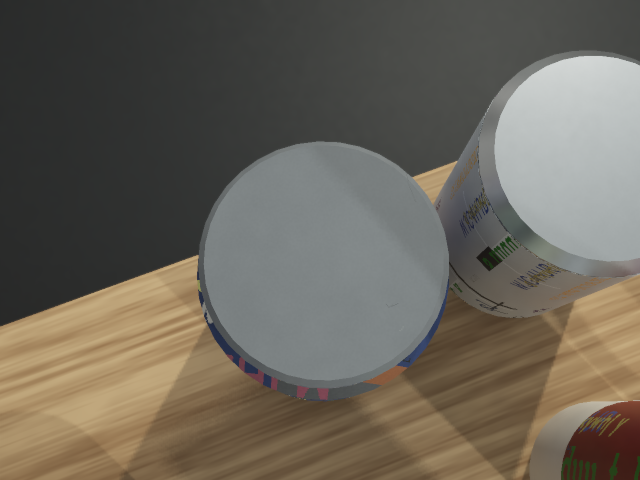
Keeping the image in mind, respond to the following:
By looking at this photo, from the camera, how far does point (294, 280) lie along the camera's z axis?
0.212 meters

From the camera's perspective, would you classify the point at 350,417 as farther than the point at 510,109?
Yes

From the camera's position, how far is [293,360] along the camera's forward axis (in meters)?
0.206

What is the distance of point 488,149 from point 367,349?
71mm

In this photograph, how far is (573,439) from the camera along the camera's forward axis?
0.861ft

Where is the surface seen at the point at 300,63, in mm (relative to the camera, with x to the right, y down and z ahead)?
(-29, -263, 1064)

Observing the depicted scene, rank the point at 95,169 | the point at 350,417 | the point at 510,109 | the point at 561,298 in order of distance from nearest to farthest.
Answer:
the point at 510,109
the point at 561,298
the point at 350,417
the point at 95,169

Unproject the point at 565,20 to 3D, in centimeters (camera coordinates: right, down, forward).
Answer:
(37.2, -33.3, 108.2)

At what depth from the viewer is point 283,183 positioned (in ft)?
0.716

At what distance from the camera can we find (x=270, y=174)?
0.219 meters

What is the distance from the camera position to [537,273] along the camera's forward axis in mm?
228

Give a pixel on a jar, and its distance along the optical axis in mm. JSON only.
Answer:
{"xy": [323, 270], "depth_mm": 212}

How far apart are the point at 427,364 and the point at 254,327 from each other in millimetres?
125

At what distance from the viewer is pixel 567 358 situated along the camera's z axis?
312 millimetres

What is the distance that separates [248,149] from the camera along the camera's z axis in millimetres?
1033

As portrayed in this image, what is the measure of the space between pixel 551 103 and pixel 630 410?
0.107 meters

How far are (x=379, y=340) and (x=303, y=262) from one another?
3.2 centimetres

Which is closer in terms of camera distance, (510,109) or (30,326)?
(510,109)
